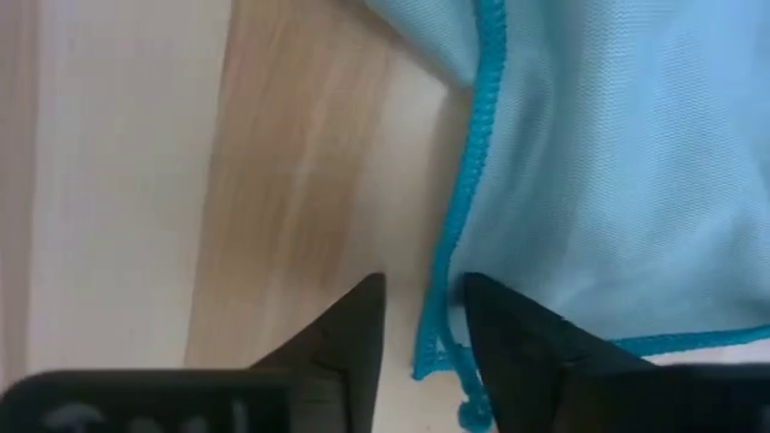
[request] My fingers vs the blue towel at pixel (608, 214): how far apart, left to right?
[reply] Seen from the wrist camera, the blue towel is offset from the fingertips by 42 mm to the right.
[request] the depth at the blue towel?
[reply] The blue towel sits 93 mm from the camera.
